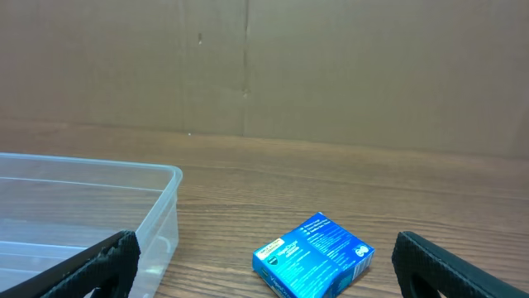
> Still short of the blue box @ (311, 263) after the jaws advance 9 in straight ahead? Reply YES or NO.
NO
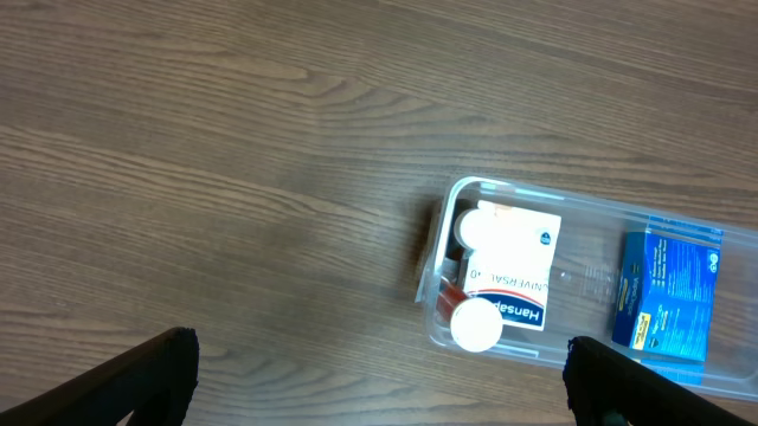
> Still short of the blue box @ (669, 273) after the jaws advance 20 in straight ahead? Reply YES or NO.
NO
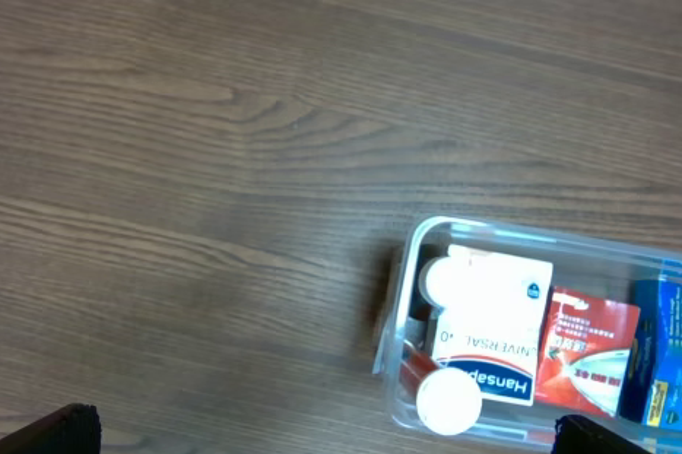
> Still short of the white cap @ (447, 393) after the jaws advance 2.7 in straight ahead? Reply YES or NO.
YES
